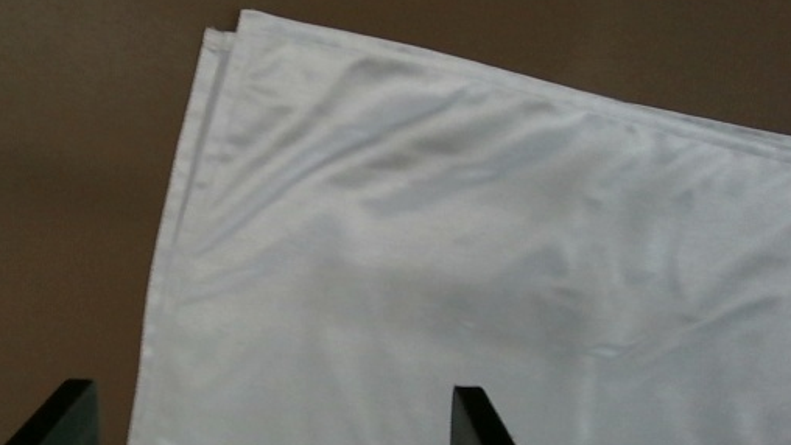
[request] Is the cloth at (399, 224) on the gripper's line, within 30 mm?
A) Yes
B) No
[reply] B
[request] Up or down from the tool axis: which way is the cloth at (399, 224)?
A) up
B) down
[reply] A
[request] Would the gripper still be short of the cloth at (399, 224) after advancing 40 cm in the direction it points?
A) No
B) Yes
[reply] A
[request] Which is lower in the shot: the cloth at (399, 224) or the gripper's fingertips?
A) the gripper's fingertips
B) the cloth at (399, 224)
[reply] A
